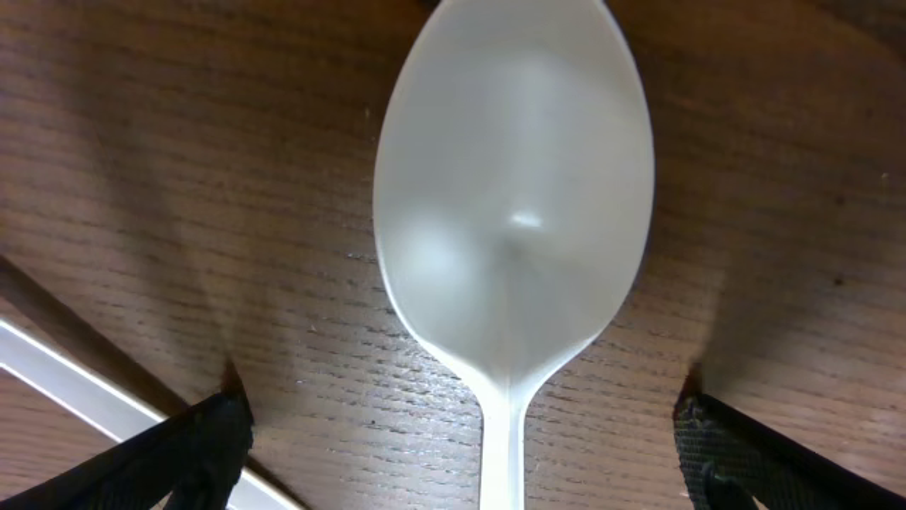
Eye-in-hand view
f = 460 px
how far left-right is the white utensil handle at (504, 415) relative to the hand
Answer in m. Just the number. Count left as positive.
-0.010
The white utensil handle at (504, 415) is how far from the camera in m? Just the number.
0.085
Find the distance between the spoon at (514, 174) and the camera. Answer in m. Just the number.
0.066
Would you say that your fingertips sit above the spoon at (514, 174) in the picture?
no
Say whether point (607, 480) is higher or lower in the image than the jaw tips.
lower
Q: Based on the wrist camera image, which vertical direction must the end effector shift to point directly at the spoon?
up
